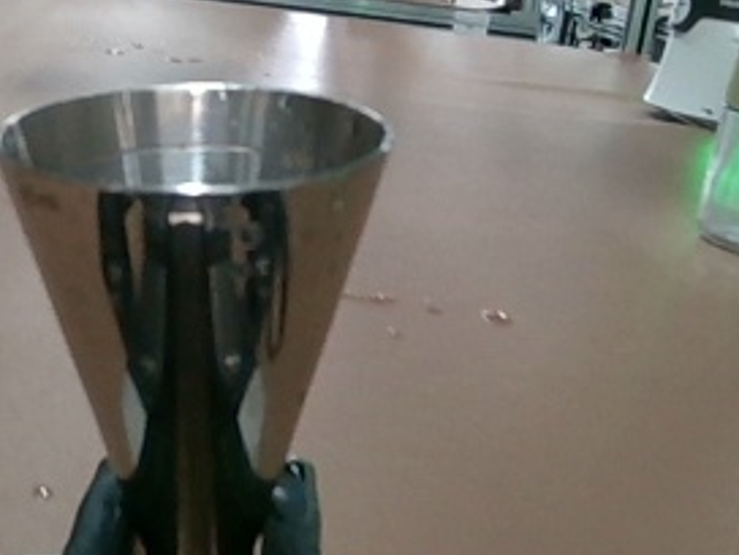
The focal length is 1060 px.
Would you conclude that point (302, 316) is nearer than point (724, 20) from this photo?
Yes

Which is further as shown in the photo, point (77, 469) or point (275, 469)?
point (77, 469)

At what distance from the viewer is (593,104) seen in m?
1.19

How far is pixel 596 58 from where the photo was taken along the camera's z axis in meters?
1.66

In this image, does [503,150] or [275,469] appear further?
[503,150]

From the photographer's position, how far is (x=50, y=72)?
0.91 meters

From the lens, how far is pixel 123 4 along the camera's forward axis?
1491mm

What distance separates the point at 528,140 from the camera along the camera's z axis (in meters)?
0.92

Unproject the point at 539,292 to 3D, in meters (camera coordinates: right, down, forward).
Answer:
(0.083, 0.006, 0.535)

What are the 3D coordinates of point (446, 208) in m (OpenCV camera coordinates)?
(0.047, -0.044, 0.665)

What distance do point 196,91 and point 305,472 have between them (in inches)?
2.36

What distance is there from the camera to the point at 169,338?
10.9 centimetres

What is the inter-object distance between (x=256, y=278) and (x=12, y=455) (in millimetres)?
229

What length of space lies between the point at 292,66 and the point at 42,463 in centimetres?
89.1

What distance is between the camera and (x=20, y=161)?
107mm

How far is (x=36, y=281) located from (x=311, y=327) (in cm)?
35.3

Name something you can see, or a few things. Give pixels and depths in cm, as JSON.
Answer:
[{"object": "jigger", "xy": [188, 227], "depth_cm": 10.3}]

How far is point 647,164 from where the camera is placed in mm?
900
